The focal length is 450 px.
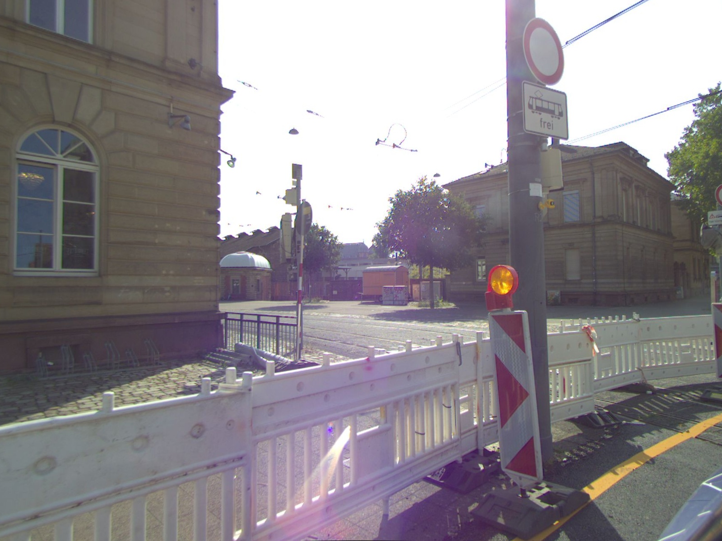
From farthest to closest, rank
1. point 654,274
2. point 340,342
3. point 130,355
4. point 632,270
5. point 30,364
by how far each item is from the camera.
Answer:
point 654,274 > point 632,270 > point 340,342 > point 130,355 > point 30,364

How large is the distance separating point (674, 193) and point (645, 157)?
6.93 m

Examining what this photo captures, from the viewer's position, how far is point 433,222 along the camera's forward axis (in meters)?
29.6

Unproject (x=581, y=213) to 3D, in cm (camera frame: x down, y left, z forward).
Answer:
(-374, -1511, 3075)

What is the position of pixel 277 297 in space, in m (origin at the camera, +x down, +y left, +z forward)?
(2.89, 9.20, 49.18)

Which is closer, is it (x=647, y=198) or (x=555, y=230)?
(x=555, y=230)

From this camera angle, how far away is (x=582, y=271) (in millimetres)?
30767

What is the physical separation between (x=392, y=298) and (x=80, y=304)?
28.0m

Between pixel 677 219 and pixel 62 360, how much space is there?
2123 inches

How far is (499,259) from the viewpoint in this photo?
114 ft

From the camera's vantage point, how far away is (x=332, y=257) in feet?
125

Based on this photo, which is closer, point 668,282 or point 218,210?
point 218,210

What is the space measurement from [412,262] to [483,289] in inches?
276

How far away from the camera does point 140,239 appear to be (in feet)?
29.9

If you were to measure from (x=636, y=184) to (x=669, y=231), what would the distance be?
9.59 meters

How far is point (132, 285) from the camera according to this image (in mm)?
9048

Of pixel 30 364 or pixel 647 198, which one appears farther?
pixel 647 198

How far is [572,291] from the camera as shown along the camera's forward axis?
101 ft

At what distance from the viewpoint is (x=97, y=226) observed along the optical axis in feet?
29.2

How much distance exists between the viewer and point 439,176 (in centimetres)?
2926

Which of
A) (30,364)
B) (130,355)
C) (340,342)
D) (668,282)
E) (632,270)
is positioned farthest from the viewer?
(668,282)

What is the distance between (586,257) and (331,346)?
23906 millimetres

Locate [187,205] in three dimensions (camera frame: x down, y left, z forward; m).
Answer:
(-1.38, 3.84, 9.84)
